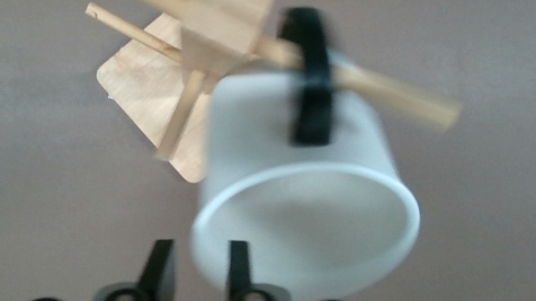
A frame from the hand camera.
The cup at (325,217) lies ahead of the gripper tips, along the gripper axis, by 2 inches.
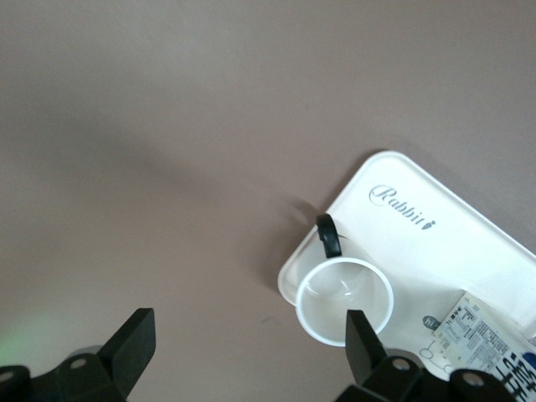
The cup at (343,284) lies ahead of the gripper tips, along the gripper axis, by 9 inches.
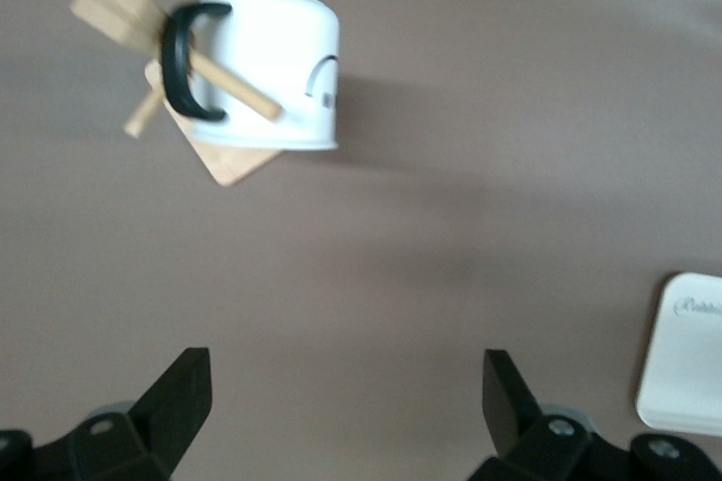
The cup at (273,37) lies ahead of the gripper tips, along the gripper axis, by 3 inches.
